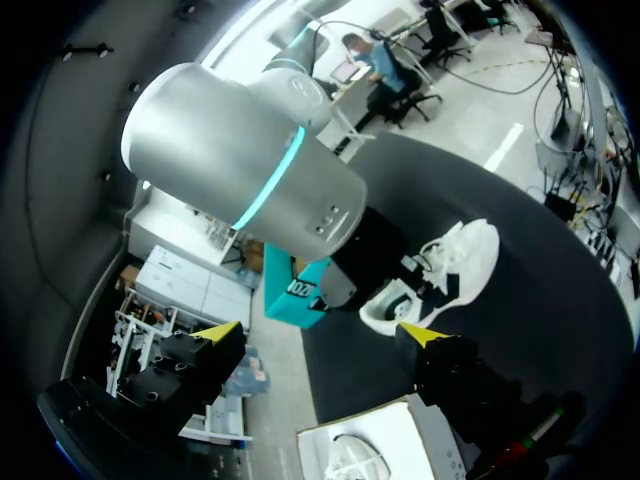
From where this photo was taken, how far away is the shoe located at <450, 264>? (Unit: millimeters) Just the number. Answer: 293
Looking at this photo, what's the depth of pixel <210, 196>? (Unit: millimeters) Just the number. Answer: 116
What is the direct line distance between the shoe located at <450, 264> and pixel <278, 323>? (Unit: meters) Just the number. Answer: 2.342
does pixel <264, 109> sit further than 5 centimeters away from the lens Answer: Yes.
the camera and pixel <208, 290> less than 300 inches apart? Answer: Yes.
